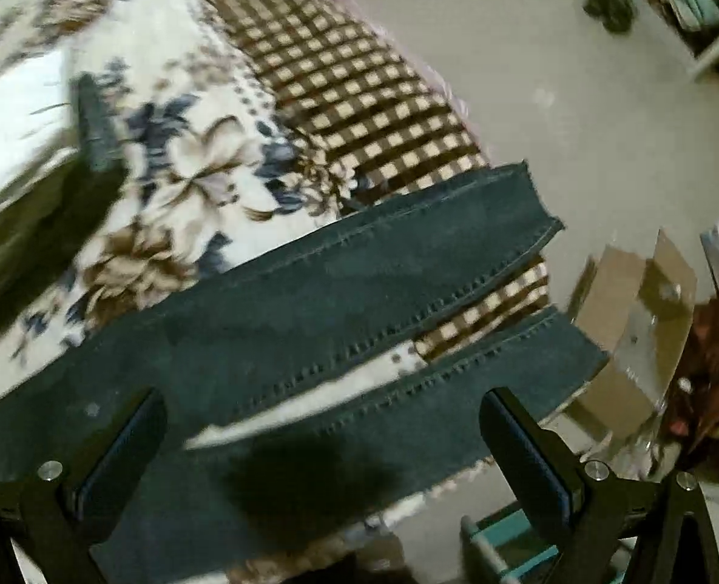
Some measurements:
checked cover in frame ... true
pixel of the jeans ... (313, 295)
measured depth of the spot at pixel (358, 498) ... 299 millimeters
